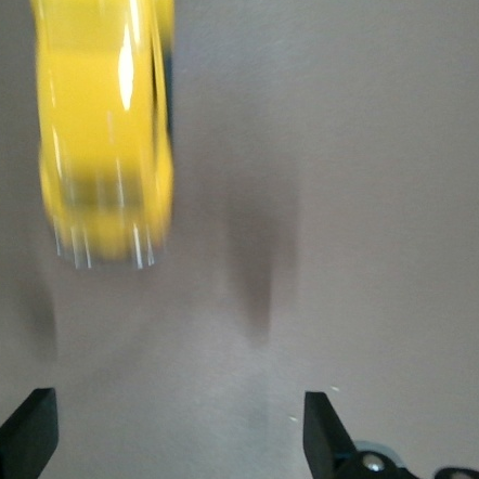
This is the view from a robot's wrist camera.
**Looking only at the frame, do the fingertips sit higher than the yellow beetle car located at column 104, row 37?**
no

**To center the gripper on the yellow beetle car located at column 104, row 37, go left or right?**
left

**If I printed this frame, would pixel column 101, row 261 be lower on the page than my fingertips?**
no

